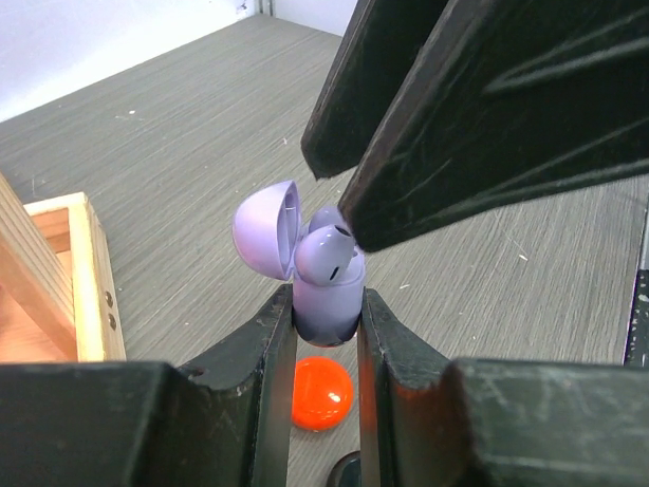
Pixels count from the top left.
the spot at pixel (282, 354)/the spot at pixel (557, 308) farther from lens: The spot at pixel (557, 308).
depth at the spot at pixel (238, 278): 36 cm.
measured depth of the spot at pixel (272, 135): 51 cm.
